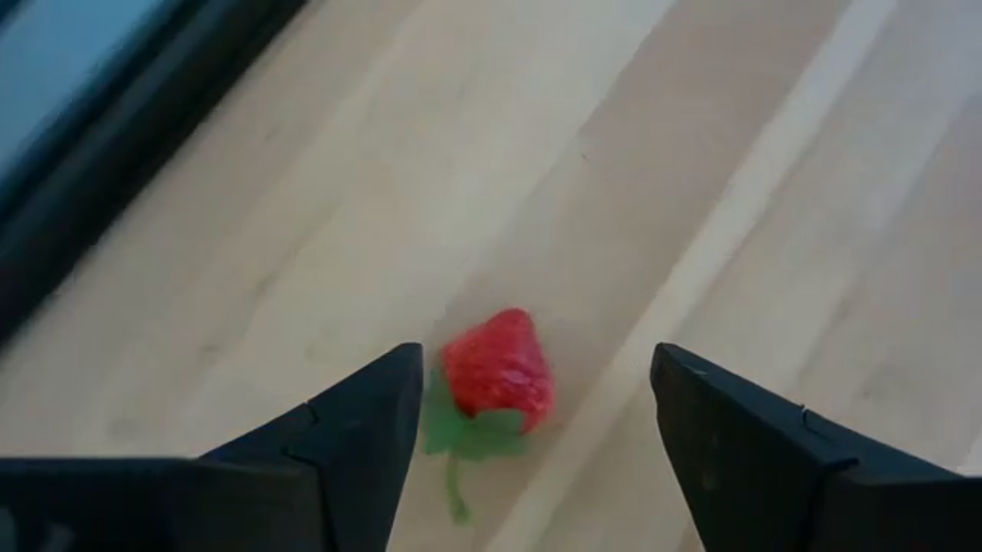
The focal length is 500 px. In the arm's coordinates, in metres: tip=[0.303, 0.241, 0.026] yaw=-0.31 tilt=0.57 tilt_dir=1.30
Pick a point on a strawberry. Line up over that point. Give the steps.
Strawberry: at (496, 368)
Spot straight below the gripper: (537, 370)
Offset right in the picture ≈ -0.011 m
Offset up in the picture ≈ 0.001 m
Picture right, in the arm's axes = (cos(yaw), sin(yaw)) = (cos(-0.31), sin(-0.31)) = (0.952, -0.305)
Picture up, in the arm's axes = (-sin(yaw), cos(yaw)) = (0.305, 0.952)
Move = offset right × picture right + offset up × picture up = -0.011 × (0.952, -0.305) + 0.001 × (0.305, 0.952) = (-0.010, 0.004) m
Goal = tip + move = (0.303, 0.241) + (-0.010, 0.004) = (0.293, 0.245) m
Distance to move = √((-0.010)² + 0.004²) = 0.011 m
Lined up before the move (within 0.02 m)? 0.011 < 0.02, so yes
